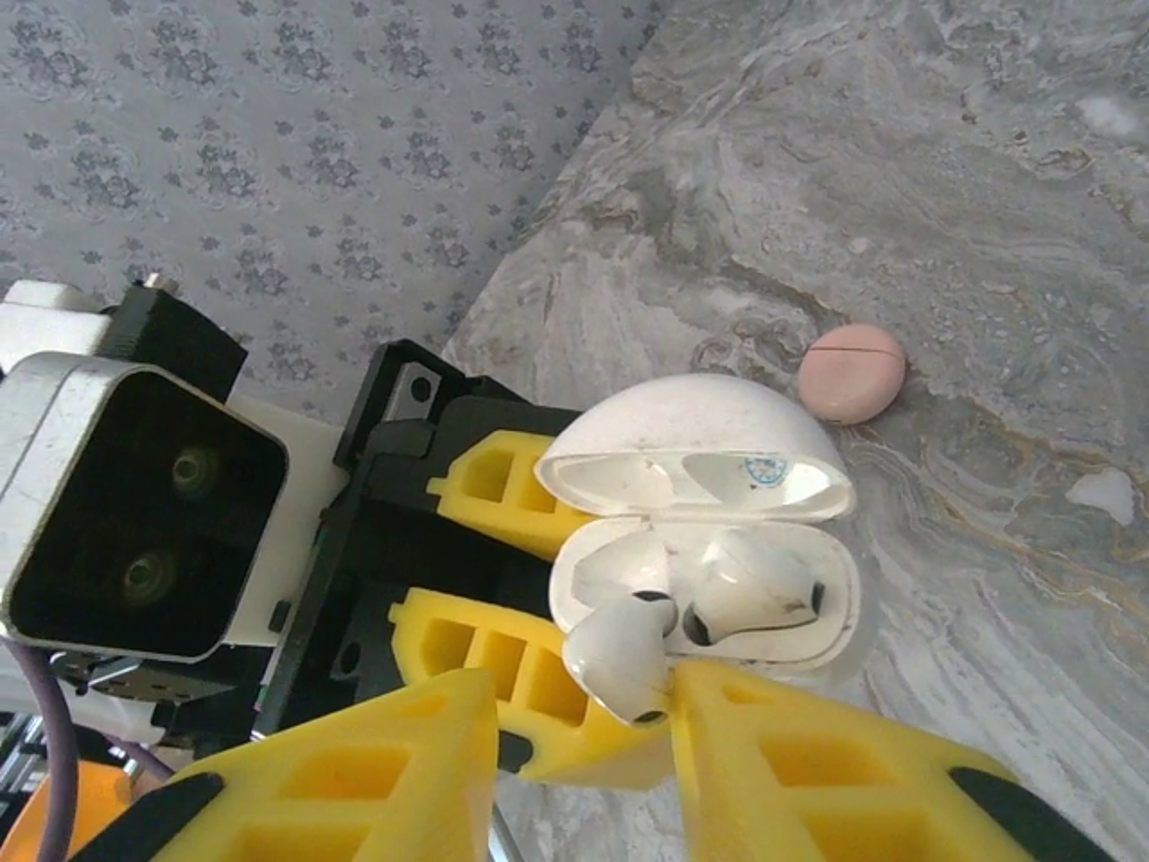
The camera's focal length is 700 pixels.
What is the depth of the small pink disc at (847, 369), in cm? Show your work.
True size ≈ 4.8 cm
Edge pixels: (817, 340), (886, 408)
Apparent size = √((886 - 817)² + (408 - 340)²) = 97 px
Depth = focal length × true size / apparent size = 700 × 4.8 / 97 = 34.6 cm
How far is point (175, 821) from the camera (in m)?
0.057
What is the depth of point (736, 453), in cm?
9.3
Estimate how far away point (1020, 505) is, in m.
0.267
